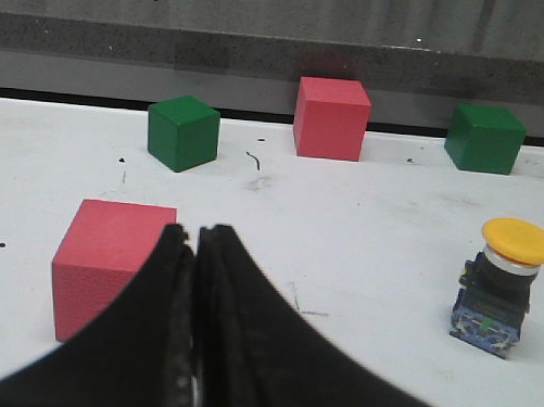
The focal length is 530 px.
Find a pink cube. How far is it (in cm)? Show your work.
Position in the image: (331, 114)
Edges: (328, 157), (335, 79)
Span in the image = √((335 − 328)² + (157 − 79)²) = 78 px
Physical span ≈ 7.8 cm
Depth = focal length × physical span ÷ span in the image = 530 × 7.8 ÷ 78 = 53.0 cm
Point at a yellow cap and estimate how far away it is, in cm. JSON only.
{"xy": [515, 239], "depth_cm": 31.0}
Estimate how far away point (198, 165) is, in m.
0.49
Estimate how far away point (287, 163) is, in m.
0.51
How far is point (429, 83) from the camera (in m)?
0.55
